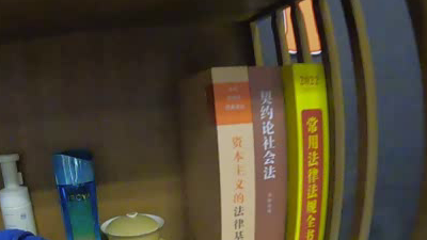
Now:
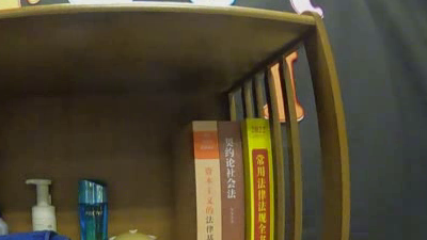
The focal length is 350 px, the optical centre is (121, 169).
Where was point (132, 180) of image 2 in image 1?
[127, 143]
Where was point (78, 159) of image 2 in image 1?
[53, 122]
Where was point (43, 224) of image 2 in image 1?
[14, 214]
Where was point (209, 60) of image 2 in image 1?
out of view
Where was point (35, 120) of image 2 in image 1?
out of view
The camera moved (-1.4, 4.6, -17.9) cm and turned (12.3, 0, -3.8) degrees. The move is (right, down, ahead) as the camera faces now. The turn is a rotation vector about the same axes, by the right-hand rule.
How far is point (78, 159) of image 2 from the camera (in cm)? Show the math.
Match in image 1: (53, 122)
Lens distortion: too large to triangulate
Depth by eye ≈ 69.3 cm
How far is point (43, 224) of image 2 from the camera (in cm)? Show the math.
Match in image 1: (14, 214)
Lens distortion: too large to triangulate
Depth by eye ≈ 63.8 cm
